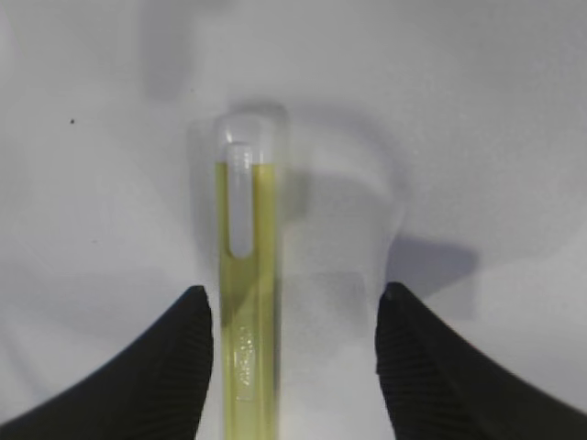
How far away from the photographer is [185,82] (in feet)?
0.399

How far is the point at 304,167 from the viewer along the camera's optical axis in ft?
0.401

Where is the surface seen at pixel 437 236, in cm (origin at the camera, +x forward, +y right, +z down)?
(12.1, 3.8, 0.9)

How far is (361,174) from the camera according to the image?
120 millimetres

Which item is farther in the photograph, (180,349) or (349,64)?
(349,64)

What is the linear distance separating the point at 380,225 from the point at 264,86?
48mm

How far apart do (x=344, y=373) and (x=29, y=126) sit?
118mm

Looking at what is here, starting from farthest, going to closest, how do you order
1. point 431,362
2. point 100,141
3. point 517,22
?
1. point 100,141
2. point 517,22
3. point 431,362

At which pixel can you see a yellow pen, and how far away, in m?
(246, 302), 0.131 m

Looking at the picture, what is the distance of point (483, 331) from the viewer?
12.5 cm

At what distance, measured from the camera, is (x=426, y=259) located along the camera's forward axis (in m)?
0.123

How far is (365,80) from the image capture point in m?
0.114

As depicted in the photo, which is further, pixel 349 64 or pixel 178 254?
pixel 178 254

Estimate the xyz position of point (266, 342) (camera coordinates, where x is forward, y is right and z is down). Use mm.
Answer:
(135, -9, 42)

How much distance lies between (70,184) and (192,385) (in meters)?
0.073

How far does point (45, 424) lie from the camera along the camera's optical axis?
0.062 metres

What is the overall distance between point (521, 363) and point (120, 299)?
4.72 inches

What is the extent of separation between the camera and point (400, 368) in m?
0.098
